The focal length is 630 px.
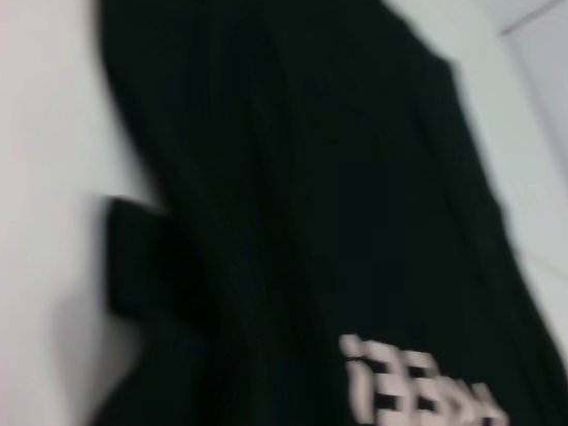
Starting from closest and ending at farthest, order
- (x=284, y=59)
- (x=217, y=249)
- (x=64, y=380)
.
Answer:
(x=64, y=380) → (x=217, y=249) → (x=284, y=59)

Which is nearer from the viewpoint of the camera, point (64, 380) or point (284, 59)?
point (64, 380)

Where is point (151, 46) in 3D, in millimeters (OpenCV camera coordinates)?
(-70, -88, 333)

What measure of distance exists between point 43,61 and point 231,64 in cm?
13.5

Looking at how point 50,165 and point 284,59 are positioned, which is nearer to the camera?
point 50,165

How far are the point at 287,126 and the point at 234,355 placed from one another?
0.587 feet

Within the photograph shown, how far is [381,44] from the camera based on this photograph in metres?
0.625

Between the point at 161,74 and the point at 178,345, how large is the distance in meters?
0.147

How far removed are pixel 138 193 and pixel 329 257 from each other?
139 mm

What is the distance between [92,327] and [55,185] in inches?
2.34

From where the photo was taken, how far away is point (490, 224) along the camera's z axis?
0.629m

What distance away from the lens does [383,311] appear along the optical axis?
0.401 meters

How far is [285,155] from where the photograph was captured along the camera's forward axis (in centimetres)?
38.7

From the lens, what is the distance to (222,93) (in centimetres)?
36.3

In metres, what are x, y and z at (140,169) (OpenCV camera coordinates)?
(-0.067, -0.020, 0.291)

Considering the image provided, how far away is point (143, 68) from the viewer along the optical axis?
1.045 ft

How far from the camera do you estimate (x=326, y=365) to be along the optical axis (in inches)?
12.94

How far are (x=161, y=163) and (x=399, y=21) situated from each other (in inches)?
19.34

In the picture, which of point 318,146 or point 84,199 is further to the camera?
point 318,146

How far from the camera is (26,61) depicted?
267 millimetres

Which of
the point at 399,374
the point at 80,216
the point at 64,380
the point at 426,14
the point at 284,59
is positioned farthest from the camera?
the point at 426,14

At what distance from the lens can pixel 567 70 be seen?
109.3cm

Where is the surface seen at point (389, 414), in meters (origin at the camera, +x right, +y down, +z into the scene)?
(0.059, 0.113, 0.354)
